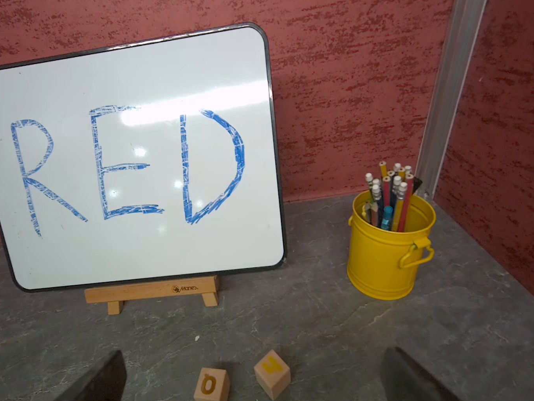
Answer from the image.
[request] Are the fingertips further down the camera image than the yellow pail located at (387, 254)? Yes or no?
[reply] Yes.
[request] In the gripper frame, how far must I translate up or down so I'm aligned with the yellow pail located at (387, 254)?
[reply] Go 9.7 cm down.
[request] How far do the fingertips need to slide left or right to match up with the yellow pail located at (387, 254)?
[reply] 16.6 cm right, more or less.
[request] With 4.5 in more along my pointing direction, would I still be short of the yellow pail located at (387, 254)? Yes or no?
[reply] yes
